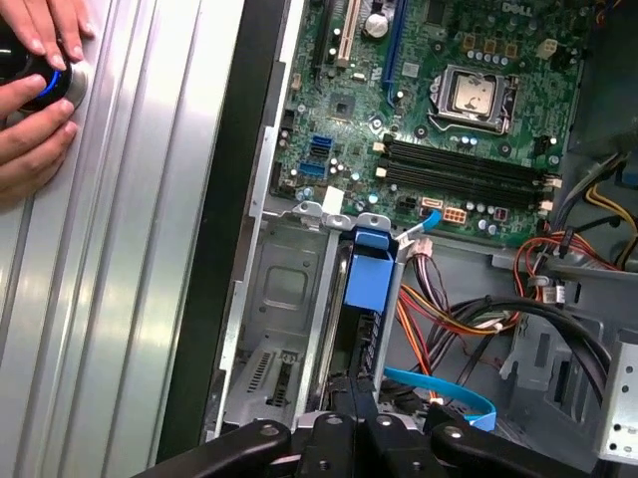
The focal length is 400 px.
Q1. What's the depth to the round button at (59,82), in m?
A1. Approximately 0.332m.

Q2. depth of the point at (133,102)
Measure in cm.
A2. Approximately 35.7cm.

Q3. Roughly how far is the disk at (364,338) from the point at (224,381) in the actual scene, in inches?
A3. Roughly 2.9in in a straight line.

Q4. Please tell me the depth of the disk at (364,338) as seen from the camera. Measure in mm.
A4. It's roughly 206mm from the lens.

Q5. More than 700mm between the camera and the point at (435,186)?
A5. Nope.

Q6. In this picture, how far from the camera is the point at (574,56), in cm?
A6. I'd say 33.5cm.

